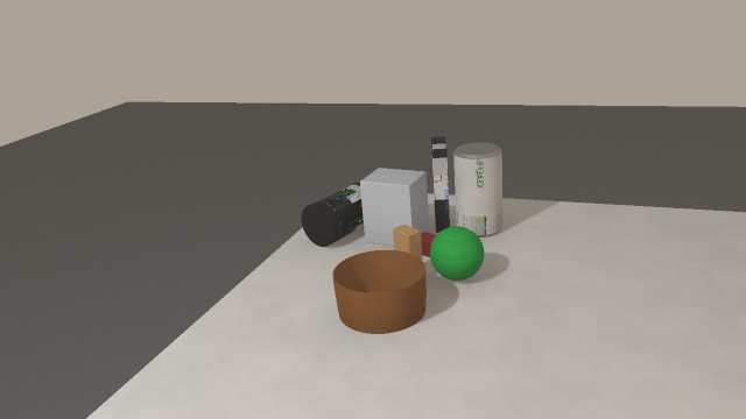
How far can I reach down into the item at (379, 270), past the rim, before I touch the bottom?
5 cm
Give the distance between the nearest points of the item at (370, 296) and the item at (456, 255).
3 cm
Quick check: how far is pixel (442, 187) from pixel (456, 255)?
17 cm
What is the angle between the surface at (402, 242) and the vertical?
0°
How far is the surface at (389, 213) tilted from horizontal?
90°
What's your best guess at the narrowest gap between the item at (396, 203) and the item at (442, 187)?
1 cm
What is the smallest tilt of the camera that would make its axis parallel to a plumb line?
68°
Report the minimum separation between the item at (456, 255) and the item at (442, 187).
11 cm
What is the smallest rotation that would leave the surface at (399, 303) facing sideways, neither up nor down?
2°
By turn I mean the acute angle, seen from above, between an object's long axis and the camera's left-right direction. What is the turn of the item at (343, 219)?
51°
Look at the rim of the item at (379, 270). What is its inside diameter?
10 cm
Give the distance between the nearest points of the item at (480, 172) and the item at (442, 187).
1 cm
